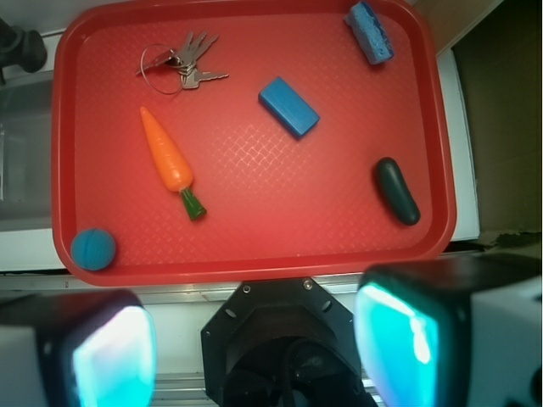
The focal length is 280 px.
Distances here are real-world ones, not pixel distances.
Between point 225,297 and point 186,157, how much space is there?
146mm

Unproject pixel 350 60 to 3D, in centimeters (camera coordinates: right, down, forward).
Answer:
(10.1, -16.0, 29.6)

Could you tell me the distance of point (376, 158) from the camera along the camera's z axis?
28.9 centimetres

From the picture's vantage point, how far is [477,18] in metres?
0.23

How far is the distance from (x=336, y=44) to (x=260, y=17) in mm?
88

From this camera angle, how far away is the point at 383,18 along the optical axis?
0.30m

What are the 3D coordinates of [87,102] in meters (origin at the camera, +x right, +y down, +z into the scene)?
(-0.181, -0.112, 0.287)

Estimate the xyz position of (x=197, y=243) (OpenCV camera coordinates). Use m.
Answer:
(-0.061, 0.036, 0.281)

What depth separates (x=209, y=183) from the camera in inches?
11.21

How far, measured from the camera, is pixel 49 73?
0.954 feet

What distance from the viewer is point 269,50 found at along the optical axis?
11.62 inches

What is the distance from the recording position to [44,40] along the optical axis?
0.29 m

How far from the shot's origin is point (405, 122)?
0.959ft

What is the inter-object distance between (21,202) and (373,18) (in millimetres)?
423

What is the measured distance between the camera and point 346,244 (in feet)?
0.93

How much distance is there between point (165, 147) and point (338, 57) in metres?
0.21

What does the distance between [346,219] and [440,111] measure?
15.1 centimetres

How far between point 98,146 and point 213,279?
0.597 ft
